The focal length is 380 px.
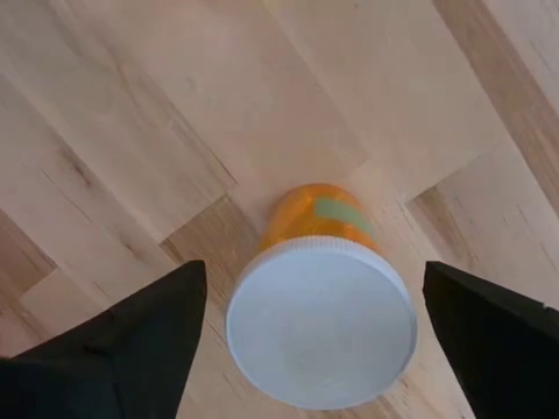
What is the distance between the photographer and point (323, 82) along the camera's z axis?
0.132m

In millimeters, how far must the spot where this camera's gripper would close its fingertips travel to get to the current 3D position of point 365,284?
28

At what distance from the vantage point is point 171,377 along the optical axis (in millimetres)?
81

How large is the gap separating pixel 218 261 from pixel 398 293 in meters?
0.091

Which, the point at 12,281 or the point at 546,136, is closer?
the point at 546,136

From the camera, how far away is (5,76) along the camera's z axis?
0.140 metres

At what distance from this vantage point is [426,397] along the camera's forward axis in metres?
0.172

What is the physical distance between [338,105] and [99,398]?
11.2cm

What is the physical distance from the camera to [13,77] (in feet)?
0.459

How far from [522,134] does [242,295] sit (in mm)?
115

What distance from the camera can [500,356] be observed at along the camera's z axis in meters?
0.075

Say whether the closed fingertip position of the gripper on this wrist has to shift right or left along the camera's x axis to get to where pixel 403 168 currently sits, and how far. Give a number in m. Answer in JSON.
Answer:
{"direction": "right", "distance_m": 0.034}

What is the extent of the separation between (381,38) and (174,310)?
107 millimetres

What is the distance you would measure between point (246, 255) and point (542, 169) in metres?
0.116

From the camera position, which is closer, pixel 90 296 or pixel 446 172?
pixel 446 172

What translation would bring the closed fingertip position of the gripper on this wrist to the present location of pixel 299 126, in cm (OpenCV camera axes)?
(-0.4, -4.9, 2.8)

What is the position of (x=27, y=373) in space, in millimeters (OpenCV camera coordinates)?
(-28, 18, 41)

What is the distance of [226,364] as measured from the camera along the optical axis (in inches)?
6.87

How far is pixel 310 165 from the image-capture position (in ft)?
0.464

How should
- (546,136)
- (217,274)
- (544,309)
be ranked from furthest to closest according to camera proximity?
(217,274), (546,136), (544,309)

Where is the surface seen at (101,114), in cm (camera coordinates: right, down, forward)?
(-6.6, -3.6, 14.2)

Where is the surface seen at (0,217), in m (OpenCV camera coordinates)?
(-0.117, 0.003, 0.159)

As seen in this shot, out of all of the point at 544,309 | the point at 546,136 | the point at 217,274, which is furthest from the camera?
the point at 217,274

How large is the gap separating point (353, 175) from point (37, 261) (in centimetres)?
14.0

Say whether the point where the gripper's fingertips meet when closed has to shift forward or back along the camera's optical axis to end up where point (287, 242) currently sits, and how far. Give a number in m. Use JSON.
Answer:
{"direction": "back", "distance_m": 0.025}

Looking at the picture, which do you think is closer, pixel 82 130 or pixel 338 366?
pixel 338 366

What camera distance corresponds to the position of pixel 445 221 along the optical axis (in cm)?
14.4
